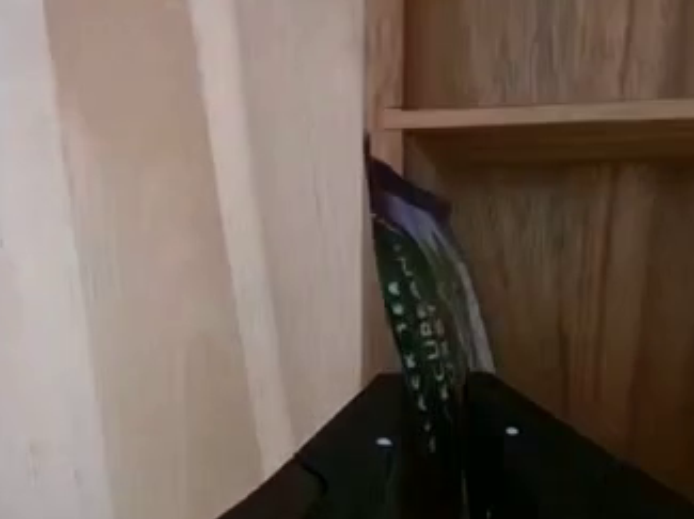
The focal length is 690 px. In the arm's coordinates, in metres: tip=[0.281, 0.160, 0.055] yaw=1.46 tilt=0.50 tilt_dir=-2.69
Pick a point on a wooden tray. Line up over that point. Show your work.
Wooden tray: at (596, 16)
Where the gripper would land: (488, 374)
Error right in the picture ~ 0.028 m
Error up in the picture ~ 0.084 m
Picture right, in the arm's axes = (cos(yaw), sin(yaw)) = (cos(1.46), sin(1.46)) = (0.111, 0.994)
Picture up, in the arm's axes = (-sin(yaw), cos(yaw)) = (-0.994, 0.111)
Move = error right * picture right + error up * picture up = 0.028 * (0.111, 0.994) + 0.084 * (-0.994, 0.111) = (-0.080, 0.037) m
Target = tip + move = (0.281, 0.160) + (-0.080, 0.037) = (0.201, 0.197) m
Length of the move = sqrt((-0.080)**2 + 0.037**2) = 0.088 m
Already lined up (within 0.02 m)? 0.088 >= 0.02, so no
